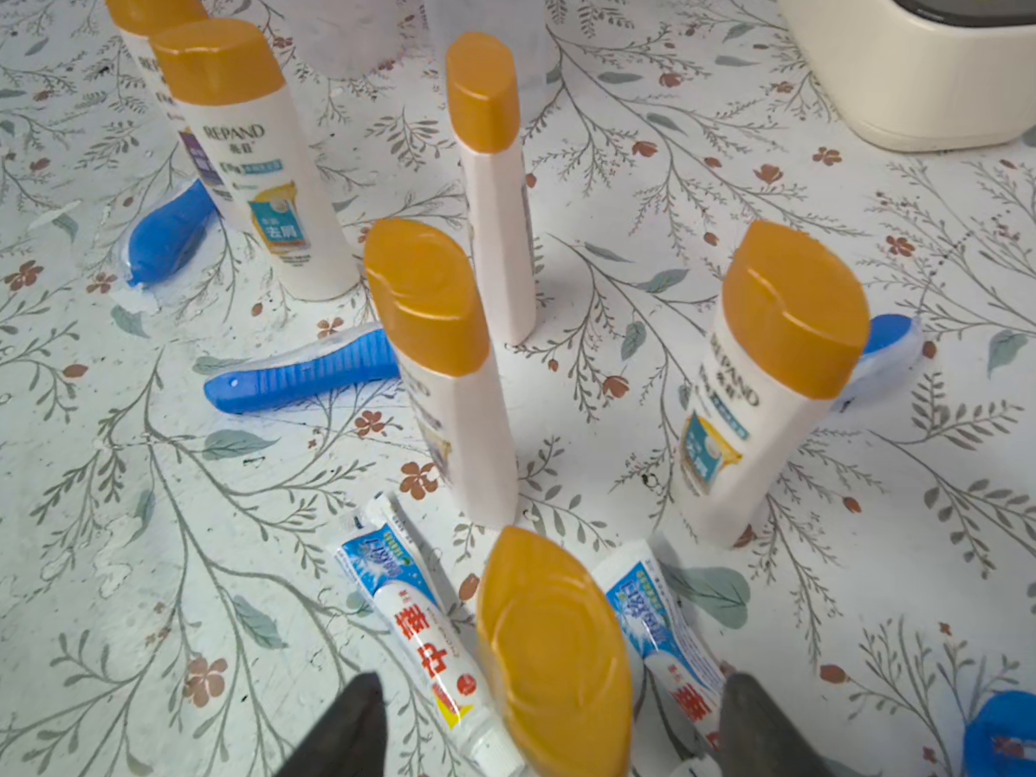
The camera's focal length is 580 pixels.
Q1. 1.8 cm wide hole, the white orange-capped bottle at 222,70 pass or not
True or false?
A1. false

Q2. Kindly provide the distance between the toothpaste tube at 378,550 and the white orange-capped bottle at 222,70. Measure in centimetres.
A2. 17.1 cm

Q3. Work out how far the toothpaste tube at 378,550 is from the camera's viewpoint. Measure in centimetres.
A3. 21.9 cm

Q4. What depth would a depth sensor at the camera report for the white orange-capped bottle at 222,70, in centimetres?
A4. 20.7 cm

